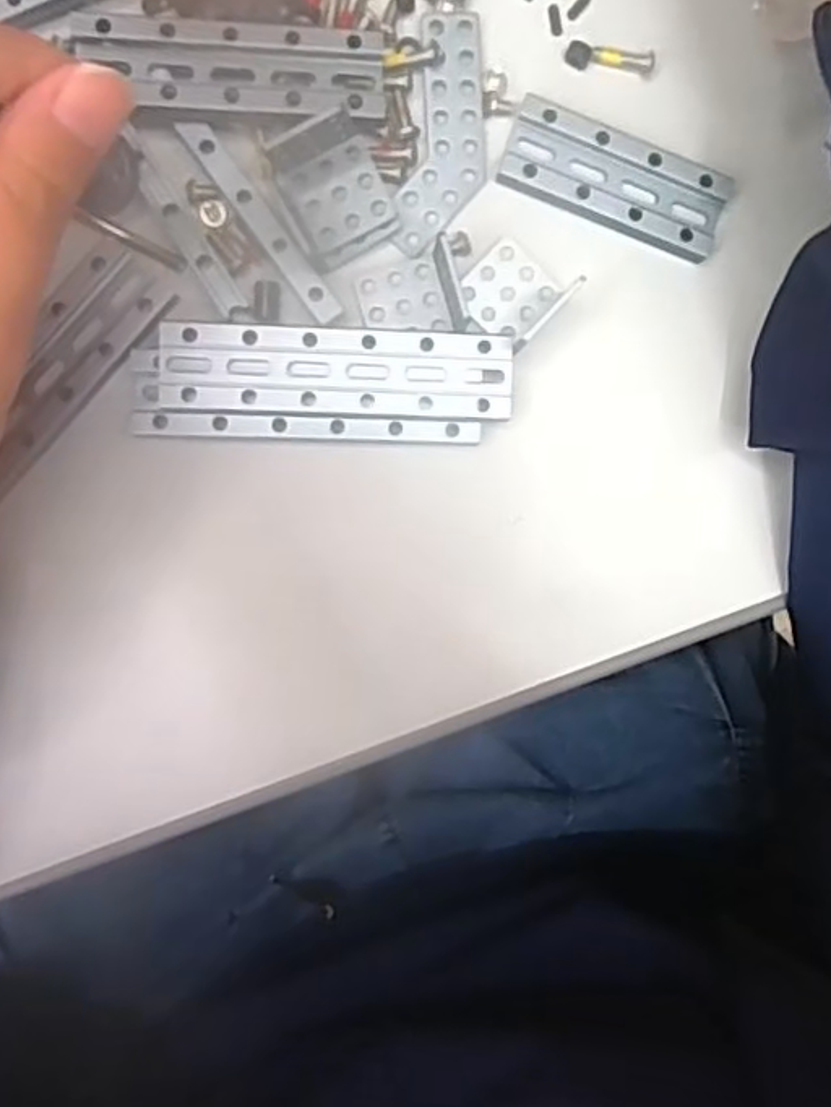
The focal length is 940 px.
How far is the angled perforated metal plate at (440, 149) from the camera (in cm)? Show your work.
Opposite edges: (465, 12), (426, 255)
Actual size ≈ 6.9 cm
Size in pixels = sqrt((465 - 426)^2 + (255 - 12)^2) = 246 px
Distance = focal length * actual size / size in pixels = 940 * 6.9 / 246 = 26.4 cm
